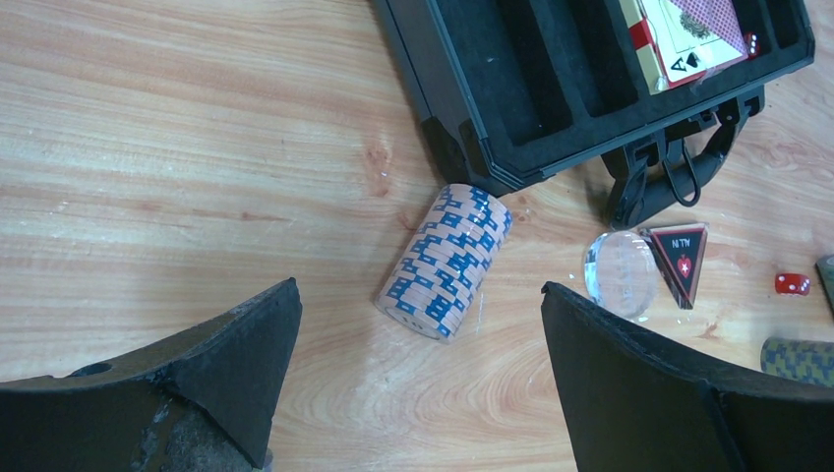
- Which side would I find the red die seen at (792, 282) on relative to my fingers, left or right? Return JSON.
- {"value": "right"}
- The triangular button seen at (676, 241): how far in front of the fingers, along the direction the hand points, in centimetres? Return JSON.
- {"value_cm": 11}
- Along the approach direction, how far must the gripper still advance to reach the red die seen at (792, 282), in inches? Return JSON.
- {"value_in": 5}
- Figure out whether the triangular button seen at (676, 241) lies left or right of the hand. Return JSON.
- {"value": "right"}
